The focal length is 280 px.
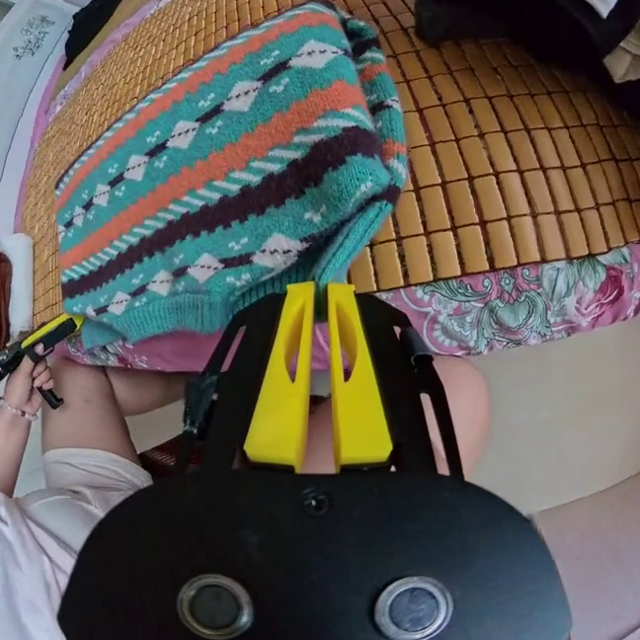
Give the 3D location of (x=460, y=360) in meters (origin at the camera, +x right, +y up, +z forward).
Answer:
(0.145, -0.045, 0.265)

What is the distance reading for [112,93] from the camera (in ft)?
1.366

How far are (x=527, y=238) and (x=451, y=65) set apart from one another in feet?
0.685

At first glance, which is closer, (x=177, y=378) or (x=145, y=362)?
(x=145, y=362)

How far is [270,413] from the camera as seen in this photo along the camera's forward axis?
71 millimetres

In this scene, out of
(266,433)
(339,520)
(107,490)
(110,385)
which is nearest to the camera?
(339,520)

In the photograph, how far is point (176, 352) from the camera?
0.362 meters

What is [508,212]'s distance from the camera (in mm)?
206

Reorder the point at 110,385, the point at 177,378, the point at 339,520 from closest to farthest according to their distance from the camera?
the point at 339,520 → the point at 110,385 → the point at 177,378

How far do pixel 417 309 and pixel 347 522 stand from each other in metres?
0.226

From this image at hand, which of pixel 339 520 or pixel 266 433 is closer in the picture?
pixel 339 520

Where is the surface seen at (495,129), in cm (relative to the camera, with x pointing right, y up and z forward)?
(17.6, 18.1, 19.8)

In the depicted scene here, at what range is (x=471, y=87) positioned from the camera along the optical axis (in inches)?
7.81

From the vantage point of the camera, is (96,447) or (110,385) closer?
(96,447)

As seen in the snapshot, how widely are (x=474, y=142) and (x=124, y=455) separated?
28.00 inches

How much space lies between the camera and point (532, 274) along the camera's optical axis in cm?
21.0

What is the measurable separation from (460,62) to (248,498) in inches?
15.26

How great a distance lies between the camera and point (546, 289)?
207 millimetres

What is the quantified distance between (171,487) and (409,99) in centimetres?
34.1

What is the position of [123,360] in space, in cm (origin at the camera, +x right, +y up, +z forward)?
(-35.7, -8.2, 43.4)

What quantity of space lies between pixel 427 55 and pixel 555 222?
231mm

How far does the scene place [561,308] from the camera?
0.211 m

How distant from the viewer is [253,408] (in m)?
0.071
